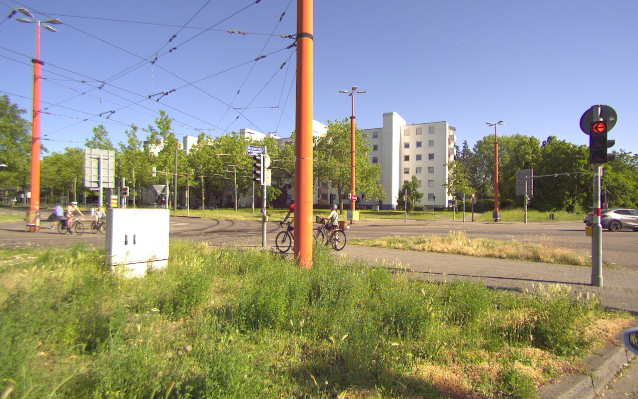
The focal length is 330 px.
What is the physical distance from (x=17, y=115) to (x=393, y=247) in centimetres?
7277

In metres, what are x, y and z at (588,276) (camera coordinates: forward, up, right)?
(6.65, -1.46, 5.43)

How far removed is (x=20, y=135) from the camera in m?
60.3

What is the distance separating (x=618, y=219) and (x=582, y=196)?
178ft

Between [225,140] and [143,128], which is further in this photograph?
[225,140]

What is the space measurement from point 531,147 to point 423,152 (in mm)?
26749

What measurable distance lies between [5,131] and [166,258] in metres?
67.8

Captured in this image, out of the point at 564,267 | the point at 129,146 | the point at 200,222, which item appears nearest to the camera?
the point at 564,267

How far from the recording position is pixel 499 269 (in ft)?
25.8

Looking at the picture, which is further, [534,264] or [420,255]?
[420,255]

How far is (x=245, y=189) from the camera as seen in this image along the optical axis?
246ft

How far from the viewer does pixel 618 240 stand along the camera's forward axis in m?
14.4

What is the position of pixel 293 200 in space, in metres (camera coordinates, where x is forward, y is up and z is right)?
(7.66, 0.04, -0.66)

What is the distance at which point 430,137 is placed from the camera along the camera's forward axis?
70716mm

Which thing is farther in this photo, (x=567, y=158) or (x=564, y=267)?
(x=567, y=158)

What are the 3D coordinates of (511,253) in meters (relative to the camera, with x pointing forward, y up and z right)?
(10.28, -1.57, 5.97)

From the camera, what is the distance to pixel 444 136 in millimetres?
69563

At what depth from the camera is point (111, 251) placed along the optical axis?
21.1ft

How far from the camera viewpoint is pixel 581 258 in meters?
9.16

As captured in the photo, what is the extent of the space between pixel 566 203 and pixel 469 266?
65999 mm

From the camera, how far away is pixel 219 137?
6206cm

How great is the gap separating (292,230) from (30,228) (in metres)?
20.9

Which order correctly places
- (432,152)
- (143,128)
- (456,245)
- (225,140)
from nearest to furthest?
(456,245), (143,128), (225,140), (432,152)
